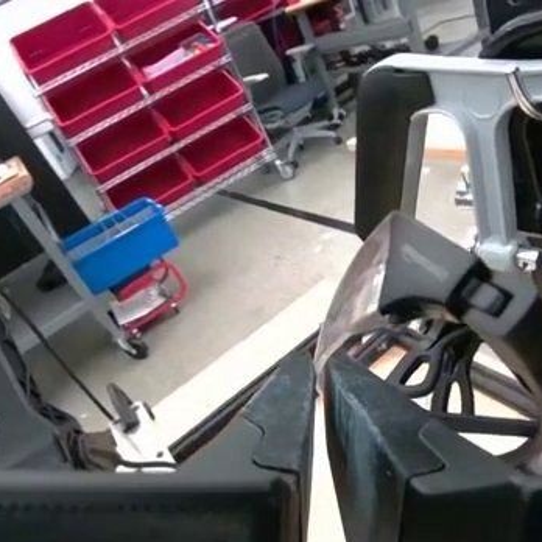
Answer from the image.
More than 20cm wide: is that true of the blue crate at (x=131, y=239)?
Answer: Yes.
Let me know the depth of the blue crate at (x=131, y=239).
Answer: 248cm.
